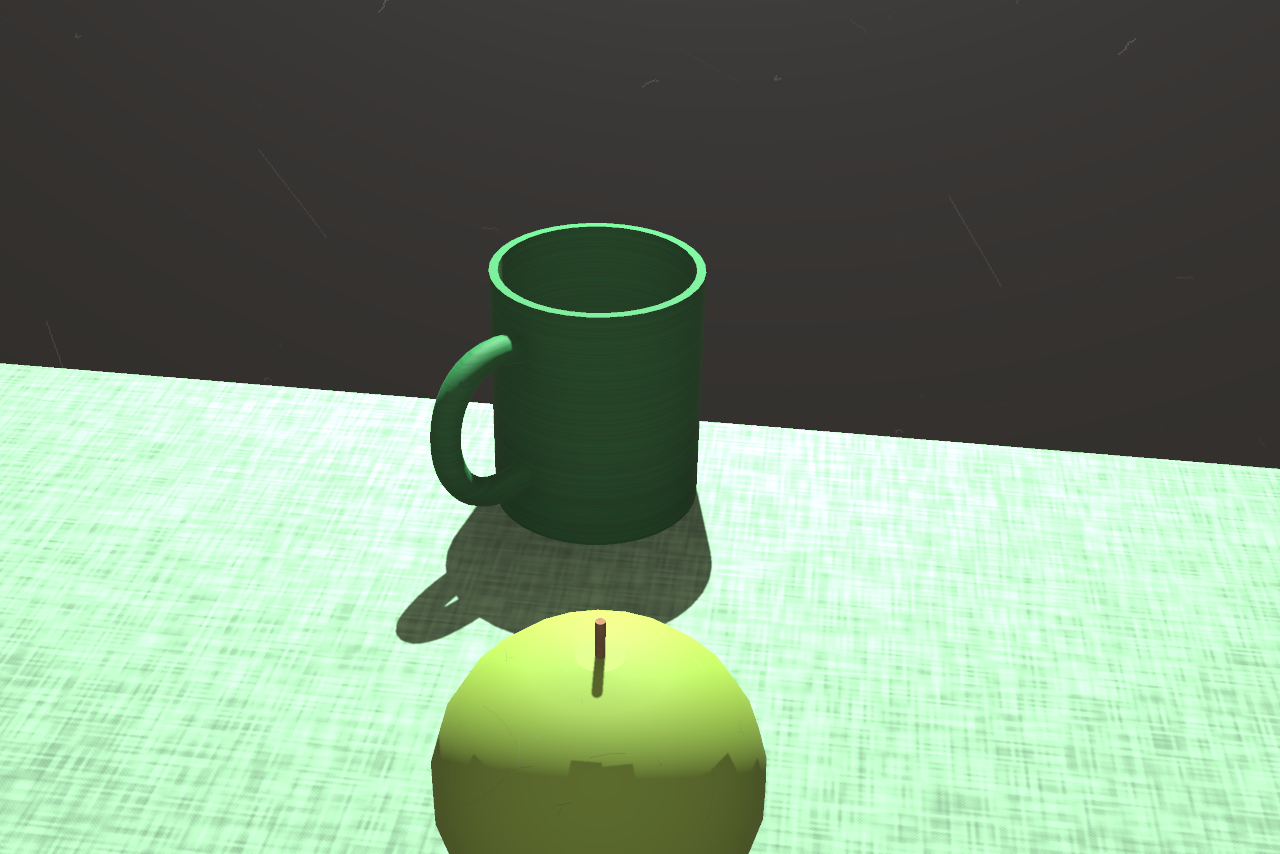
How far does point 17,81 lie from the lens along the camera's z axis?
733mm

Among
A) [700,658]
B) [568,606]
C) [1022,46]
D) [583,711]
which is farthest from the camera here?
[1022,46]

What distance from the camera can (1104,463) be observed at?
58.6 cm

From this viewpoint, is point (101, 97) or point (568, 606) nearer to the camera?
point (568, 606)

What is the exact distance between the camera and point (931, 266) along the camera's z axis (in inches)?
28.42

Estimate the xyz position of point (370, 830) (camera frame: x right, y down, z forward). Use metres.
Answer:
(-0.072, 0.108, 0.421)

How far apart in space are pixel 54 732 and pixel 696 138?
38.6 cm

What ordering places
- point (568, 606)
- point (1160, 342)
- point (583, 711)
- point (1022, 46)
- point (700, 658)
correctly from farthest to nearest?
point (1160, 342) → point (1022, 46) → point (568, 606) → point (700, 658) → point (583, 711)

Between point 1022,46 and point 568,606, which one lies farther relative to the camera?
point 1022,46

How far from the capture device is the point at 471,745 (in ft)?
1.19

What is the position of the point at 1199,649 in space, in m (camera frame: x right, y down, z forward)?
(0.176, 0.070, 0.494)

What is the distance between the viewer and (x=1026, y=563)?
0.53 metres

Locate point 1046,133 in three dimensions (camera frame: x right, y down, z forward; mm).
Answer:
(177, -128, 683)

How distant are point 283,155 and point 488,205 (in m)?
0.10

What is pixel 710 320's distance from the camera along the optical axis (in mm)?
751

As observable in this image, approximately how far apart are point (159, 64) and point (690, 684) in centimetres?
47.9

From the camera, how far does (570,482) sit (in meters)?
0.52

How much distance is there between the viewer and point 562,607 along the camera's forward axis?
0.51 meters

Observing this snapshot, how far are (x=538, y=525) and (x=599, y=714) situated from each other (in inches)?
7.41

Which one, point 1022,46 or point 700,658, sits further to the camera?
point 1022,46

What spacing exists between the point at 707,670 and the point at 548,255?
0.709 feet

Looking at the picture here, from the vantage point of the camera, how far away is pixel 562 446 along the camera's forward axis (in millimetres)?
517

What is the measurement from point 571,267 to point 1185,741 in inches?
10.05
